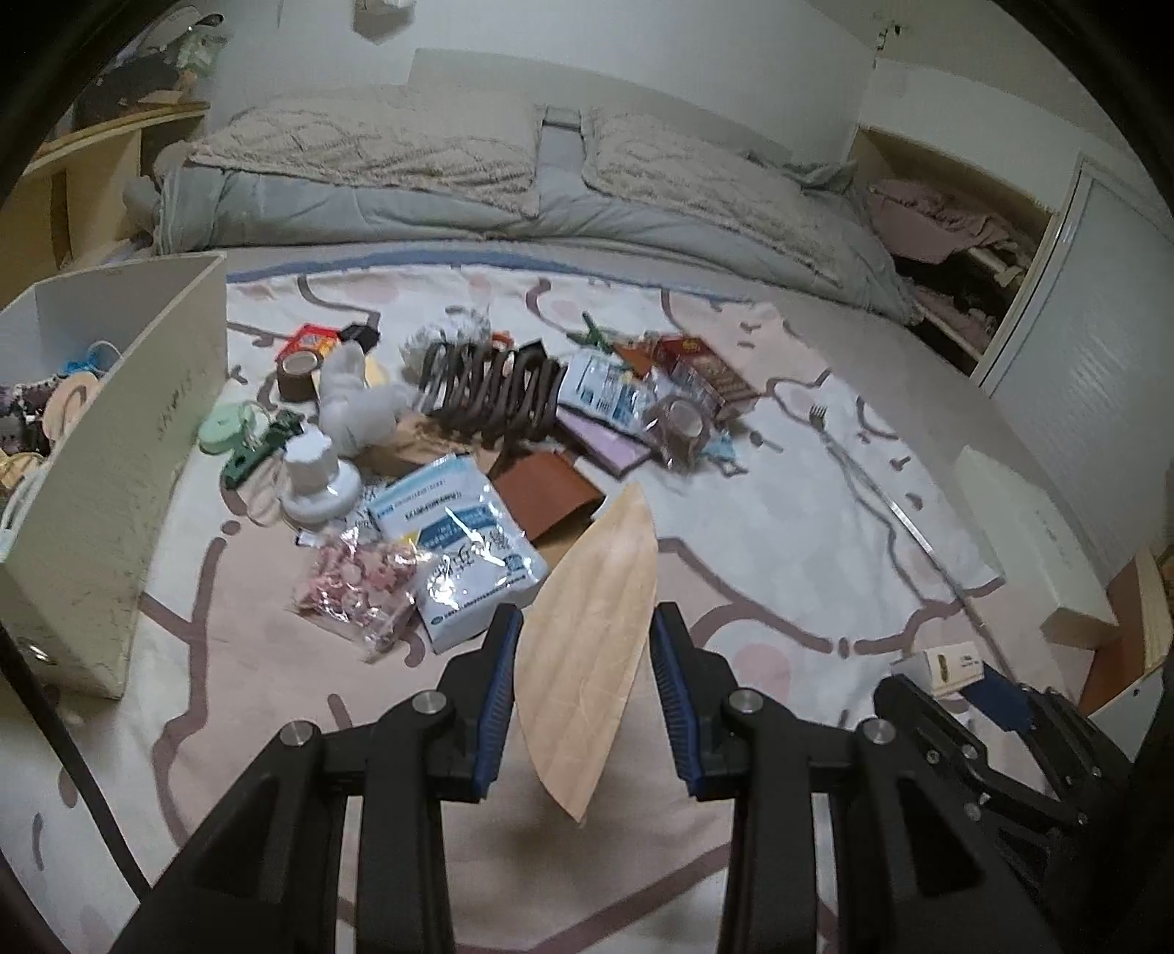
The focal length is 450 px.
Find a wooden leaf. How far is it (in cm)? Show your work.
Pixel: (585, 634)
Edges: (524, 626), (638, 662)
Apparent size = sqrt((638 - 524)^2 + (662 - 626)^2) = 120 px
Actual size ≈ 3.0 cm
Depth = focal length * actual size / apparent size = 450 * 3.0 / 120 = 11.2 cm
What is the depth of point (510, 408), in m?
0.263
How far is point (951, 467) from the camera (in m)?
0.487
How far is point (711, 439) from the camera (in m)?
0.346
